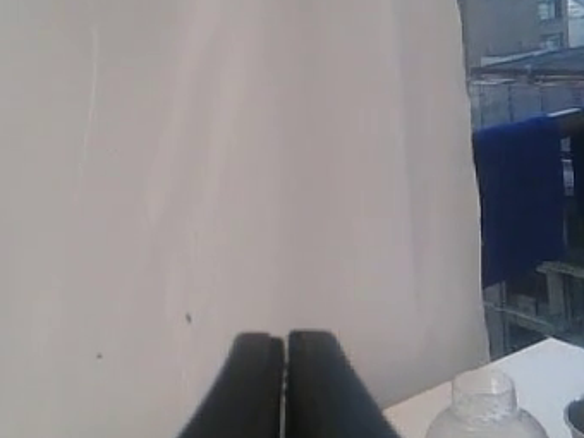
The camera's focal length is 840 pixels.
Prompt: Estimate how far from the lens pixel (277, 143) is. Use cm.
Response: Looks like 88.4 cm.

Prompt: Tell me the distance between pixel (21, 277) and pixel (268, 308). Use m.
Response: 0.267 m or so.

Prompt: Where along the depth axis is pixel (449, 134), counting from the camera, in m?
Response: I'd say 1.017 m.

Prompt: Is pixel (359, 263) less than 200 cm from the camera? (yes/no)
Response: Yes.

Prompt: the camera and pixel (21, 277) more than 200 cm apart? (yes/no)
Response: No.

